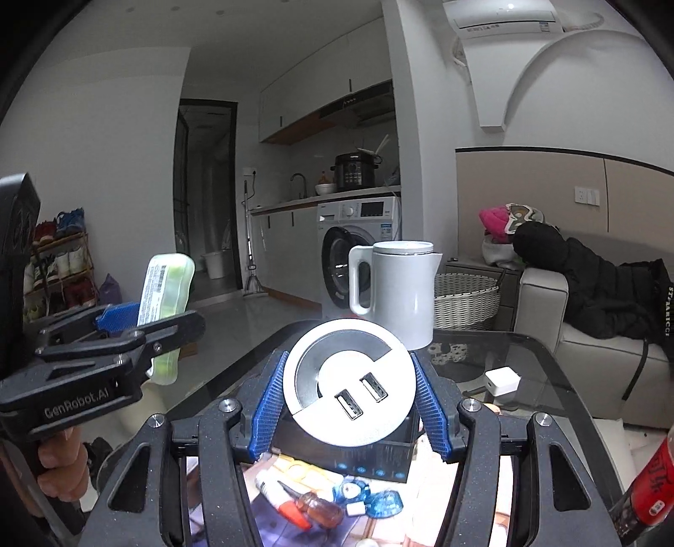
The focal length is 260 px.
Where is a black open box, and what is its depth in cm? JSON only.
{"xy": [375, 457], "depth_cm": 22.0}
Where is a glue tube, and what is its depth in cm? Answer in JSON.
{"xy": [280, 503], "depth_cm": 18.6}
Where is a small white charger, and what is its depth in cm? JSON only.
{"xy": [501, 381], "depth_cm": 35.8}
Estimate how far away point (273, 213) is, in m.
2.198
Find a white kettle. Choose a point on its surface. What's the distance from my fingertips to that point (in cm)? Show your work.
Where the fingertips would meet: at (351, 363), depth ≈ 12.9 cm
White kettle: at (396, 290), depth ≈ 52.1 cm
Ahead = object depth - fingertip depth = 52.1 - 12.9 = 39.2 cm
Right of the fingertips ≈ 9.6 cm
Down from the fingertips ≈ -3.9 cm
Straight-line distance = √(ahead² + right² + down²) = √(39.2² + 9.6² + (-3.9)²) = 40.5 cm
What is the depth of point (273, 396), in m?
0.085
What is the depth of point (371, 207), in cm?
135.1
